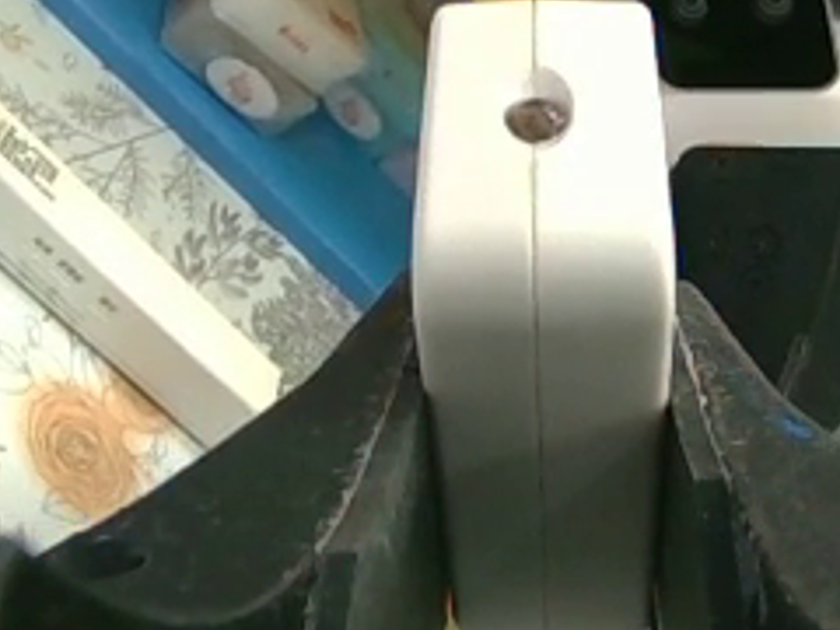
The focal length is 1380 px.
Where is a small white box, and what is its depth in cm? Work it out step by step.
Location: (47, 229)
Edge pixels: (40, 295), (118, 214)
Apparent size = sqrt((118 - 40)^2 + (295 - 214)^2) = 112 px
Actual size ≈ 3.4 cm
Distance = focal length * actual size / apparent size = 1380 * 3.4 / 112 = 41.9 cm
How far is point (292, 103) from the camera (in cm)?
57.9
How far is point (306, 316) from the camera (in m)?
0.559
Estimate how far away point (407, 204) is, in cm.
67.2
